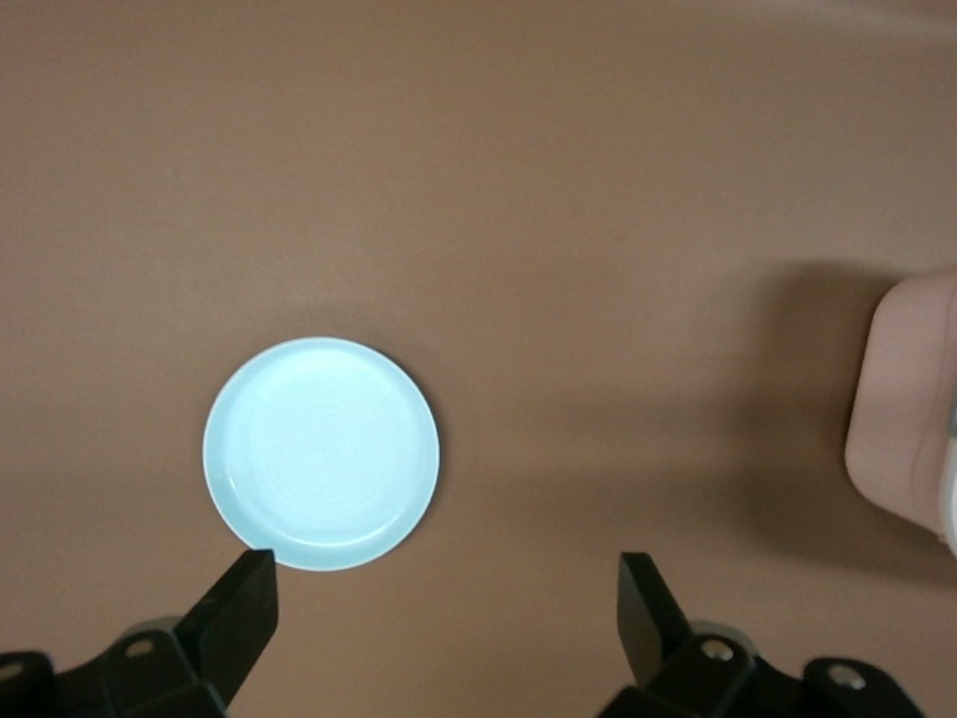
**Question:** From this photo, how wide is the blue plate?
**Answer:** The blue plate: about 18.6 centimetres.

